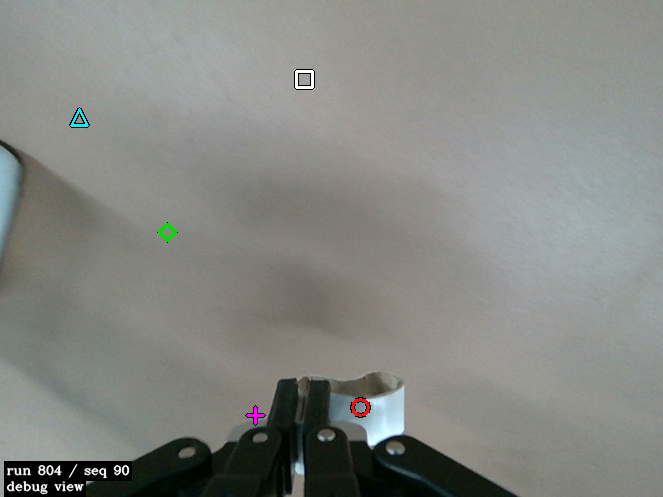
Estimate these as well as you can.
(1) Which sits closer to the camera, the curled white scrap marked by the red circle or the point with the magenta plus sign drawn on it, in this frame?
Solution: the curled white scrap marked by the red circle
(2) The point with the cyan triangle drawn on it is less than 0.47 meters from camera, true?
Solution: yep
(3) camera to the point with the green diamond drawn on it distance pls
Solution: 0.29 meters
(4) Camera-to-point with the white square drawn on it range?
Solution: 0.25 meters
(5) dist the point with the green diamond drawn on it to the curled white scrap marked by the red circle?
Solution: 0.19 meters
